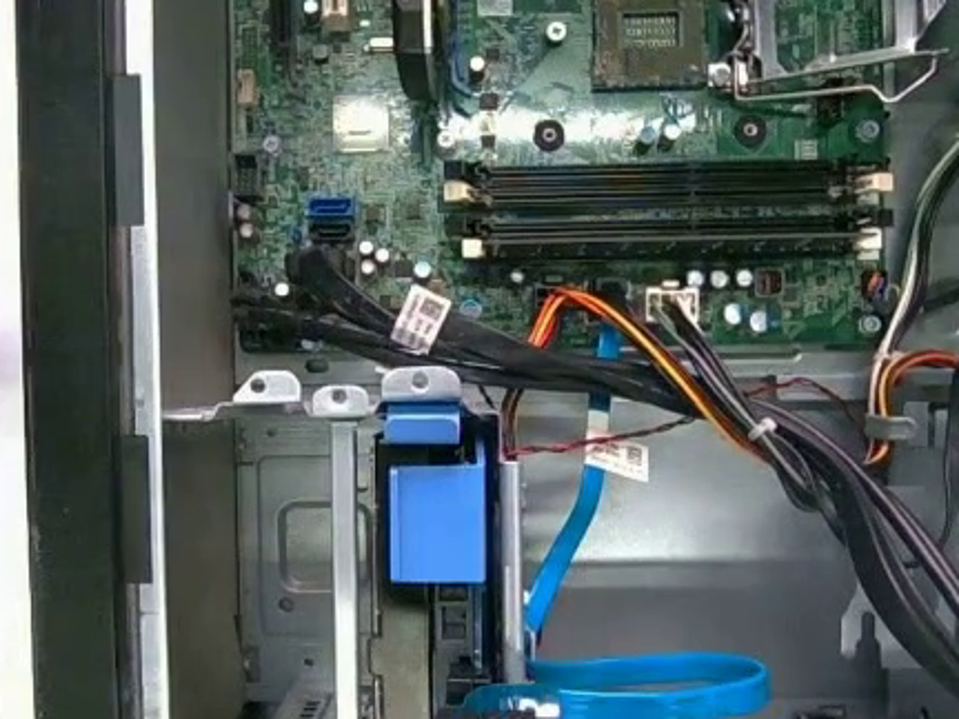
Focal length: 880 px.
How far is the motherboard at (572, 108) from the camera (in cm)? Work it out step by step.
True size ≈ 24.4 cm
Edges: (234, 108), (884, 108)
Apparent size = 884 − 234 = 650 px
Distance from the camera = focal length × true size ÷ apparent size = 880 × 24.4 ÷ 650 = 33.0 cm
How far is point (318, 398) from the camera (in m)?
0.20
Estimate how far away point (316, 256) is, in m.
0.29
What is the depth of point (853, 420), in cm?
33.5
